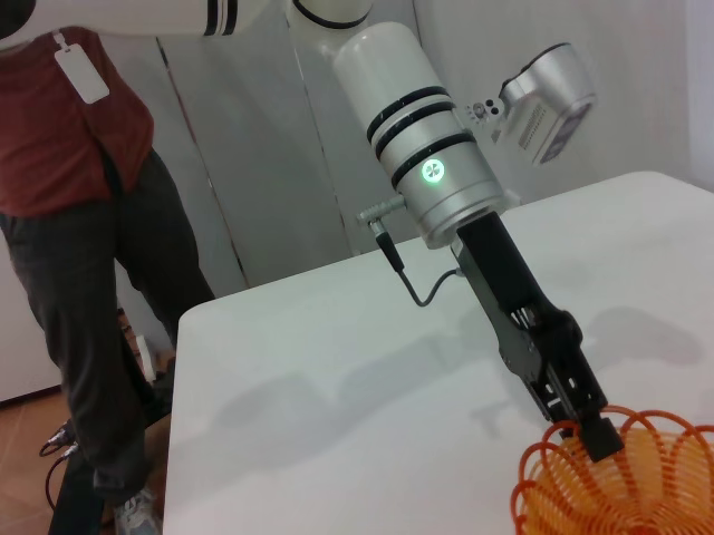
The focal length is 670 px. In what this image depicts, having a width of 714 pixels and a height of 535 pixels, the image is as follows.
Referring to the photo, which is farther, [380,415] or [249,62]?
[249,62]

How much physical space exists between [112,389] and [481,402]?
109.1 centimetres

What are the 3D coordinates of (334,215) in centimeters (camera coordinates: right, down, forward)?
(-10.0, -17.8, 220.5)

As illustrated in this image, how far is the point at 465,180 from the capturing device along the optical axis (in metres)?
0.402

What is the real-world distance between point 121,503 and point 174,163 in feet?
3.252

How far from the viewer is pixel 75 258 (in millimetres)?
1273

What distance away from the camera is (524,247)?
2.476 ft

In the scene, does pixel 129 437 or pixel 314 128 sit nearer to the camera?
pixel 129 437

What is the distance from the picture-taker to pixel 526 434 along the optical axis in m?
0.483

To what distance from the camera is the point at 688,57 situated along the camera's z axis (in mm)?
778

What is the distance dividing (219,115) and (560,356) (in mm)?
1782

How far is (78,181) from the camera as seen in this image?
122.2 centimetres

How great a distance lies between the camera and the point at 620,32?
987mm

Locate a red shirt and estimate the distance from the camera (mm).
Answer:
(78,166), 1215 mm

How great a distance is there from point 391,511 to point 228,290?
1906mm

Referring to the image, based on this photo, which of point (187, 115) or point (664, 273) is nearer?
point (664, 273)

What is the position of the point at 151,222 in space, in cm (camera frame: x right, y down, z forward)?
(-43.8, -9.8, 139.2)

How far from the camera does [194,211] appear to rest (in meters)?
2.131
